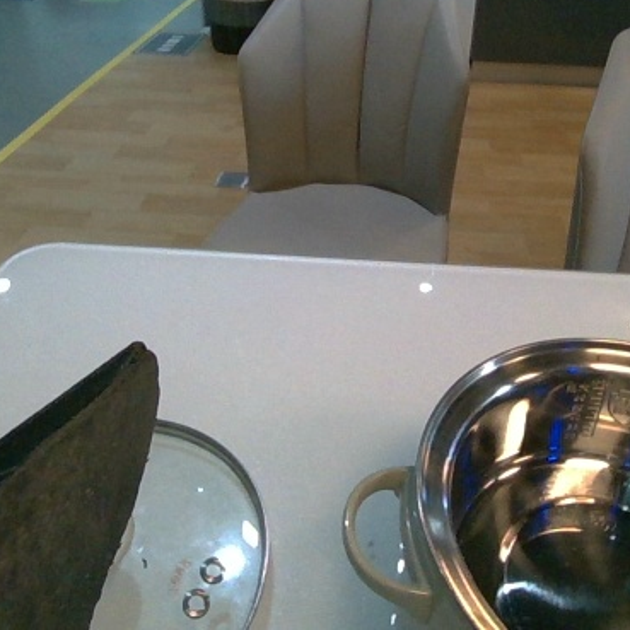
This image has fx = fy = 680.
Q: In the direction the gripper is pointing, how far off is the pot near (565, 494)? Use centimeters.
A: ~21.5 centimeters
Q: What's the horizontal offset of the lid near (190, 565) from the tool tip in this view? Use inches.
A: left: 5.0 inches
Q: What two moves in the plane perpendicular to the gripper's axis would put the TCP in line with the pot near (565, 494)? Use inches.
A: right: 4.6 inches, down: 11.6 inches
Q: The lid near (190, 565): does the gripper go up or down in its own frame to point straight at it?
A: down
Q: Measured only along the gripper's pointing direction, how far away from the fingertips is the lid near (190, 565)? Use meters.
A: ~0.198 meters
